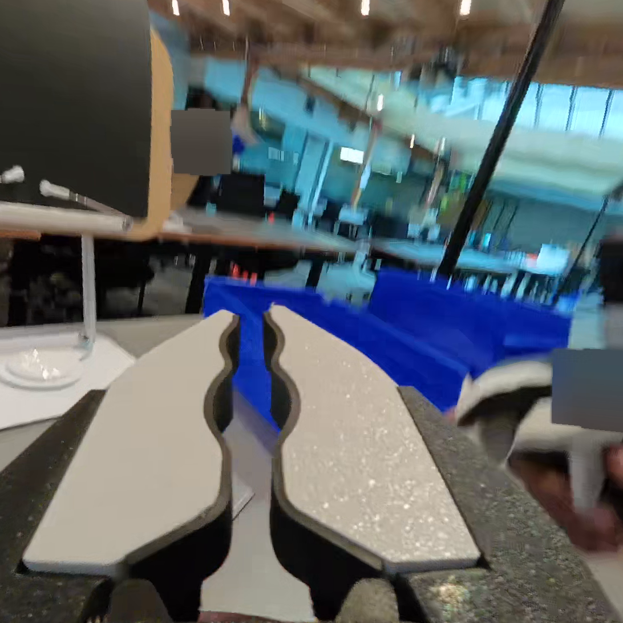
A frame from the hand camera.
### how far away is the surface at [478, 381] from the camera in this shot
about 28 cm

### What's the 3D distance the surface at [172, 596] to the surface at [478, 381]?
about 25 cm

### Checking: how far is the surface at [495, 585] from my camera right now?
about 6 cm

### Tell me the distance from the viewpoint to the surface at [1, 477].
about 7 cm

